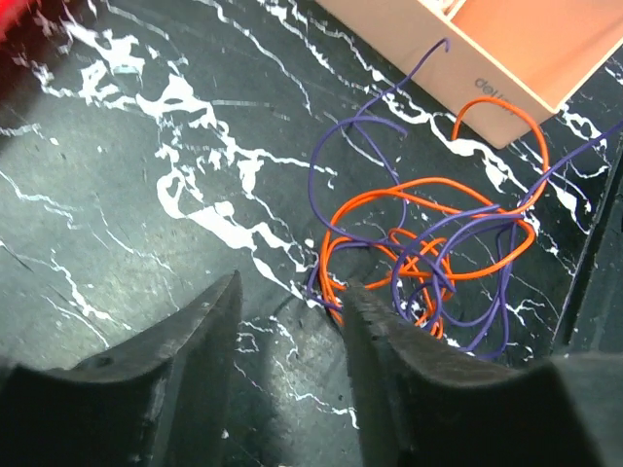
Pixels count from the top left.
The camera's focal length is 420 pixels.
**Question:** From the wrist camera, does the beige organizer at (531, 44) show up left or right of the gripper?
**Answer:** The answer is right.

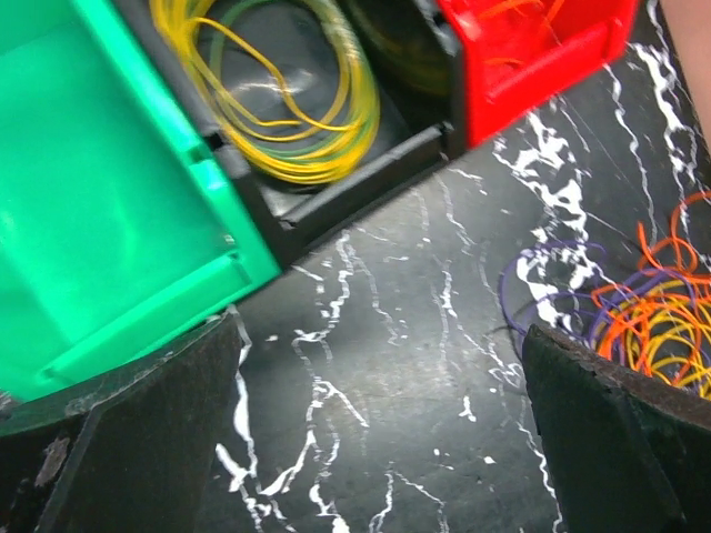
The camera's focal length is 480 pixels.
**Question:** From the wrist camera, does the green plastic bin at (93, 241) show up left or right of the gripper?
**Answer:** The answer is left.

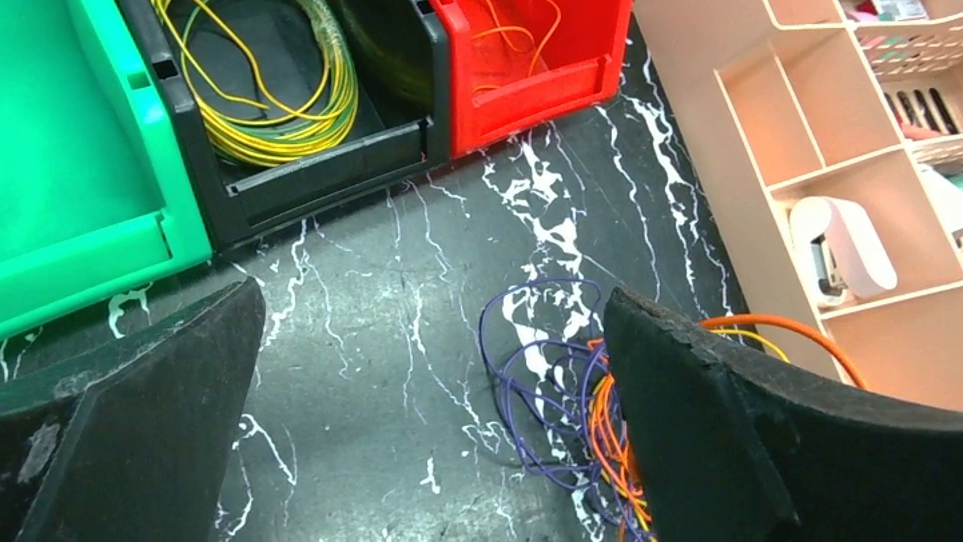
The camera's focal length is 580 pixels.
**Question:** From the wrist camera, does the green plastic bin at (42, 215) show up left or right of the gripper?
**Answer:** The answer is left.

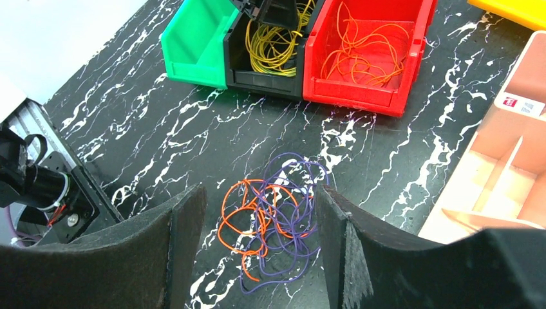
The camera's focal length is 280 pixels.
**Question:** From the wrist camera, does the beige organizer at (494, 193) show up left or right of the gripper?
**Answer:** The answer is right.

